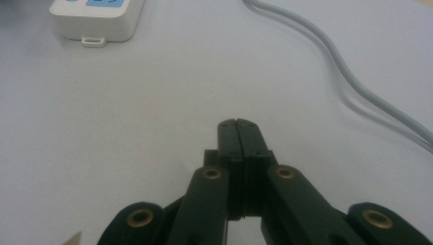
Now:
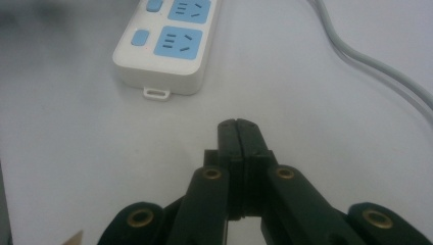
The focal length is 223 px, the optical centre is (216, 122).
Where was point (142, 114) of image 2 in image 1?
[81, 58]
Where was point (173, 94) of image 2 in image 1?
[108, 41]
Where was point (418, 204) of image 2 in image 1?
[308, 98]
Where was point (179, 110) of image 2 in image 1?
[114, 53]
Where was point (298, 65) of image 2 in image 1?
[217, 17]
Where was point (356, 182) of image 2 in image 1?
[261, 88]
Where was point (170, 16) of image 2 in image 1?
out of view
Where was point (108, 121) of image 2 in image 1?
[50, 65]
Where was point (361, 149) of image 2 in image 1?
[265, 67]
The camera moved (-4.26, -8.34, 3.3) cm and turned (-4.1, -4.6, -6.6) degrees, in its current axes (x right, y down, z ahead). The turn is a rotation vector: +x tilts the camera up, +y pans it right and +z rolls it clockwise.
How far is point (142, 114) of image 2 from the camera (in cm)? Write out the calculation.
Match in image 1: (81, 58)
Lens distortion: small
Corrected for the turn = (81, 58) rotated by (4.1, 4.6, 6.6) degrees = (110, 30)
Disparity in y = 30 − 114 = -84 px
Pixels from centre = 30 − 122 = -92 px
Depth = (focal length × move down − pixels from centre × move ahead) / disparity = (223 × (-8.34) − (-92) × 3.3) / (-84) = (-1859.82 − (-303.6)) / (-84) = -1556.22 / (-84) = 18.5 cm
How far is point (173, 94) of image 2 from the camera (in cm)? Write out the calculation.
Match in image 1: (108, 41)
Lens distortion: small
Corrected for the turn = (108, 41) rotated by (4.1, 4.6, 6.6) degrees = (137, 15)
Disparity in y = 15 − 94 = -79 px
Pixels from centre = 15 − 122 = -107 px
Depth = (focal length × move down − pixels from centre × move ahead) / disparity = (223 × (-8.34) − (-107) × 3.3) / (-79) = (-1859.82 − (-353.1)) / (-79) = -1506.72 / (-79) = 19.1 cm
